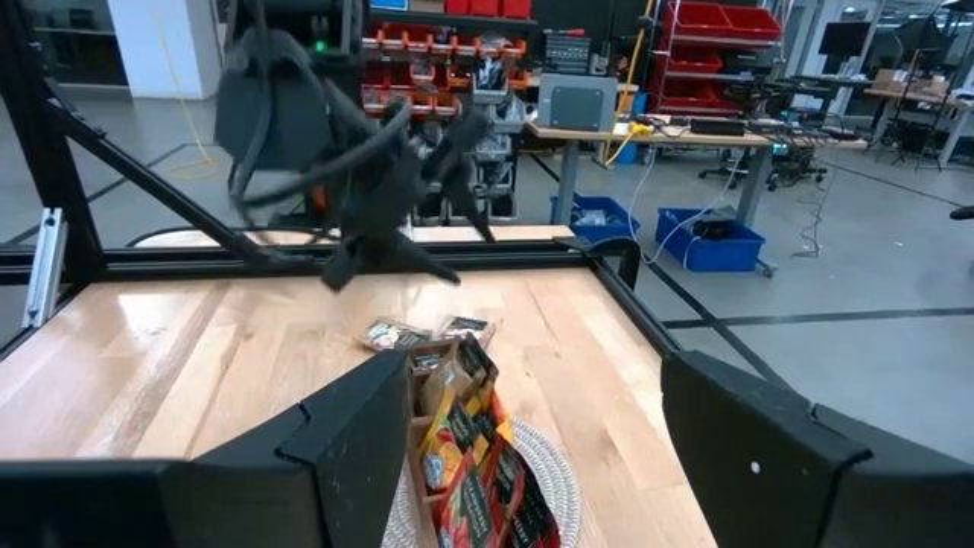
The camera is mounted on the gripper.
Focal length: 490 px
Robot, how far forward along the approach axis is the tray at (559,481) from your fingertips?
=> 0.231 m
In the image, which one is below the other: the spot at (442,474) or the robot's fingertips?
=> the spot at (442,474)
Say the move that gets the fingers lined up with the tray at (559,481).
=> right by 0.047 m, down by 0.252 m
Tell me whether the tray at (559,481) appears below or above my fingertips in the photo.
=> below
